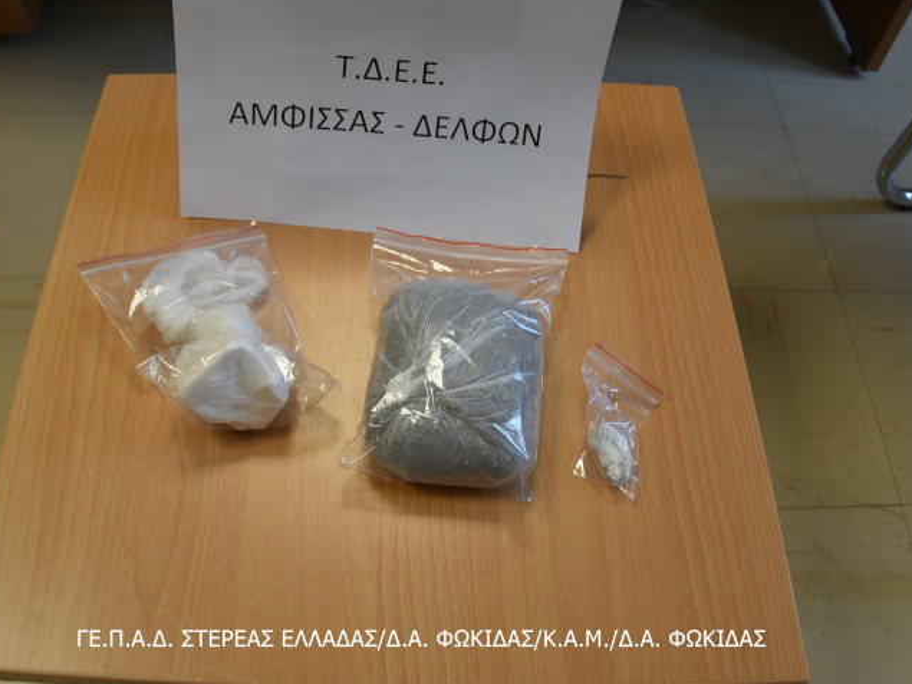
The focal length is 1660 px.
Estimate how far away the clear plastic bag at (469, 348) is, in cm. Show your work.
Opposite edges: (472, 243), (434, 485)
Real span ≈ 16.0 cm
Span in pixels = √((472 - 434)² + (485 - 243)²) = 245 px
Depth = focal length × real span / span in pixels = 1660 × 16.0 / 245 = 108.4 cm
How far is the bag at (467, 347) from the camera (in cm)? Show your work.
Opposite edges: (471, 242), (435, 484)
Real span ≈ 16.0 cm
Span in pixels = √((471 - 435)² + (484 - 242)²) = 245 px
Depth = focal length × real span / span in pixels = 1660 × 16.0 / 245 = 108.4 cm
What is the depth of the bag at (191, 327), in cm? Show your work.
Opposite edges: (170, 245), (257, 429)
Real span ≈ 13.5 cm
Span in pixels = √((257 - 170)² + (429 - 245)²) = 204 px
Depth = focal length × real span / span in pixels = 1660 × 13.5 / 204 = 109.9 cm
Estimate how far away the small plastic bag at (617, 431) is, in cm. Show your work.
Opposite edges: (613, 354), (581, 478)
Real span ≈ 8.1 cm
Span in pixels = √((613 - 581)² + (478 - 354)²) = 128 px
Depth = focal length × real span / span in pixels = 1660 × 8.1 / 128 = 105.0 cm
